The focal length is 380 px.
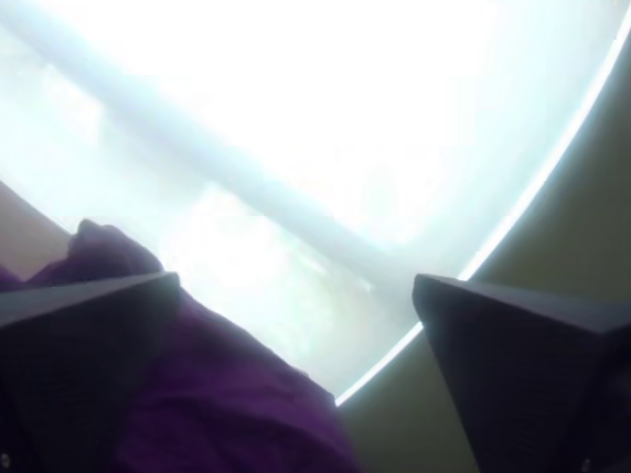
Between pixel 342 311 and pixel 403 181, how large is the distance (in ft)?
0.931

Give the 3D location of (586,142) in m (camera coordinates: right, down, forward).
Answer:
(0.601, -0.183, 0.660)

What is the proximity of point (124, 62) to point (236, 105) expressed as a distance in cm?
20.0

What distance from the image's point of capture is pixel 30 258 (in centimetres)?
35.0

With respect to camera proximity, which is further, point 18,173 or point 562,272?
point 562,272

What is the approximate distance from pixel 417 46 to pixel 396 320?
1.790 ft

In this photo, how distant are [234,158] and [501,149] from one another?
1.656ft

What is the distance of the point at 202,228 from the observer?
2.070ft

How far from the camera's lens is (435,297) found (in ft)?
0.317

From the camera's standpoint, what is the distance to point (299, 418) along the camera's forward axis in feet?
0.818

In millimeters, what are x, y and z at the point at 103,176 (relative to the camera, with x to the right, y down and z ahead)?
(-355, -91, 558)

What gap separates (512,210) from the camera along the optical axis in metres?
0.730

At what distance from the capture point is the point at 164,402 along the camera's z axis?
0.709ft

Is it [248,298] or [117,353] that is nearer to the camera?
[117,353]

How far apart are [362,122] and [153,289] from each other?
567mm

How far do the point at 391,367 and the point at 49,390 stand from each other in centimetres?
82.9

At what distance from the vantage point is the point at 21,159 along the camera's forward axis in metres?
0.505

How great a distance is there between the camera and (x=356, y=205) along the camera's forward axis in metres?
0.667

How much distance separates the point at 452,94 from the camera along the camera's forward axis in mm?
606

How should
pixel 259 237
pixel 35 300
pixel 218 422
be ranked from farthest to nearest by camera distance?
1. pixel 259 237
2. pixel 218 422
3. pixel 35 300

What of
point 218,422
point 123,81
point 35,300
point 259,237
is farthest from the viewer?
point 259,237

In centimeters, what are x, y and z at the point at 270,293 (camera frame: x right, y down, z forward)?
(-8.3, 10.9, 70.6)

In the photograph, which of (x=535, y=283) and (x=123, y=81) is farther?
(x=535, y=283)
